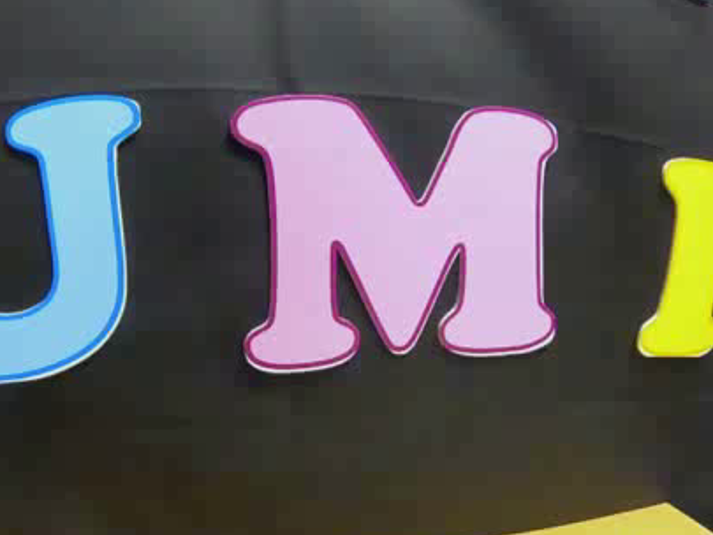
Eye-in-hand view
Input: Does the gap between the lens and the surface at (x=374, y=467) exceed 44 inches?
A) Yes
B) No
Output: B
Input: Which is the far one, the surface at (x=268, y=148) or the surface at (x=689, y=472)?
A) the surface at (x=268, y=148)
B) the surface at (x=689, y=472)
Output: B
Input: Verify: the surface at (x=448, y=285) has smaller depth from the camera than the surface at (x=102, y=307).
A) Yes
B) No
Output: B
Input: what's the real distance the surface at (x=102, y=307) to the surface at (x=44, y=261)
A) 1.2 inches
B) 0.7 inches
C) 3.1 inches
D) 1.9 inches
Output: C
